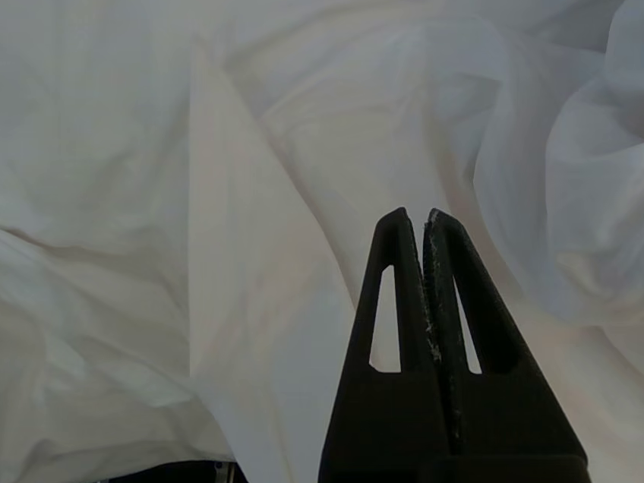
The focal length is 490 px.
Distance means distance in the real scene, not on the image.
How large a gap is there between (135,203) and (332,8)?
0.523 feet

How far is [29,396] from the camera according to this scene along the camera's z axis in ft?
1.212

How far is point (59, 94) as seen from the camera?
28.9 cm

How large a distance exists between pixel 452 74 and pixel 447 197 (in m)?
0.063

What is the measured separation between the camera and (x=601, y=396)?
222 millimetres

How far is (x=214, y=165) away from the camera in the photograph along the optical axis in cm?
23.0

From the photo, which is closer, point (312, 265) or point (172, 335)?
point (312, 265)

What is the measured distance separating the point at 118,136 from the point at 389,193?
6.25 inches

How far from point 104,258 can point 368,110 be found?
196 millimetres

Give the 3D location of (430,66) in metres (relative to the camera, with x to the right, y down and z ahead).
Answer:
(0.056, -0.090, 0.247)

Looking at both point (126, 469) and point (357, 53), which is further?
point (126, 469)

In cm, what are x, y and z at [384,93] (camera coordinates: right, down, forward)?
(3.2, -7.5, 24.7)

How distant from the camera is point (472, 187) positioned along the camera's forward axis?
0.768 feet

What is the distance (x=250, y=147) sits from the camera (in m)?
0.237

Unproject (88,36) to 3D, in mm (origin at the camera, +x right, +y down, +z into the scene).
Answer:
(-122, -108, 276)

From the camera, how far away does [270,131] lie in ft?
0.814

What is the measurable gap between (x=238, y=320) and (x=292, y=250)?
0.040 meters

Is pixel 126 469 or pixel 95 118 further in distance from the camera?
pixel 126 469

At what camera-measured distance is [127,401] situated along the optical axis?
0.380 meters

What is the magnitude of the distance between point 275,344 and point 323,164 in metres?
0.088

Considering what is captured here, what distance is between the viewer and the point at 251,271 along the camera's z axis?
0.230m
